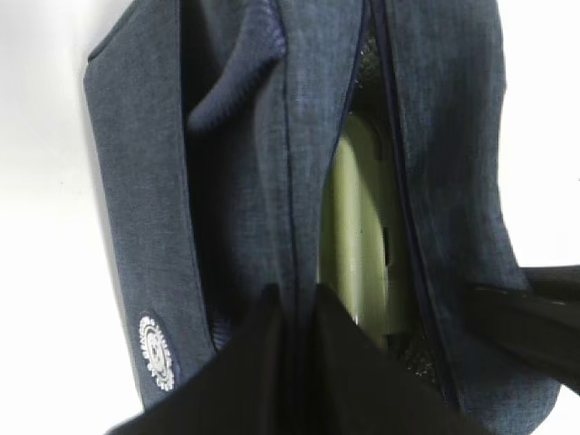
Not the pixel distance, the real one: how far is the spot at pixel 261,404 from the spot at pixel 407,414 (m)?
0.021
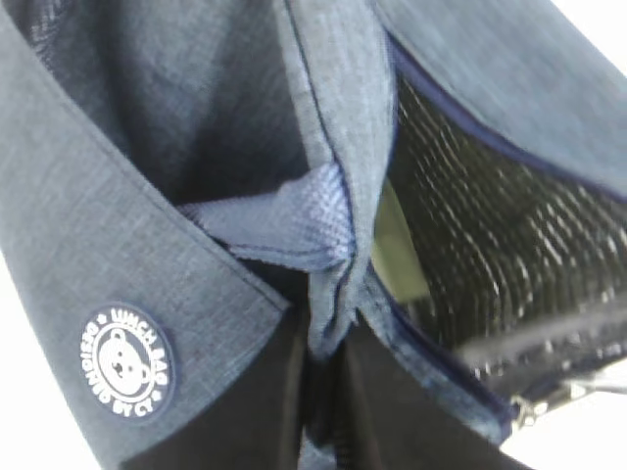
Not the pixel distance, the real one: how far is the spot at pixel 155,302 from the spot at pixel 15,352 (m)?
0.187
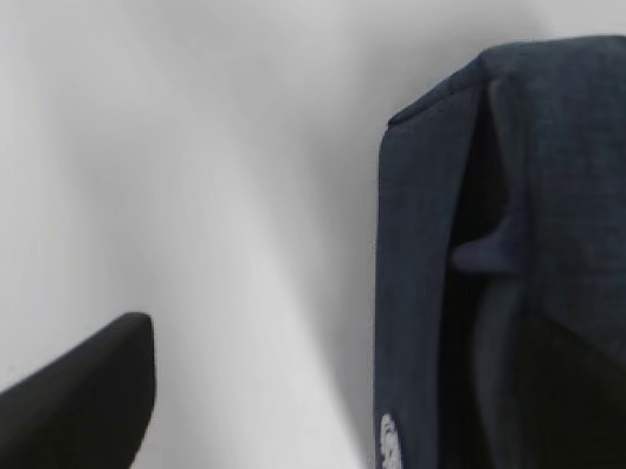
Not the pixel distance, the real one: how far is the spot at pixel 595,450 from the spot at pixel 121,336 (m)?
0.081
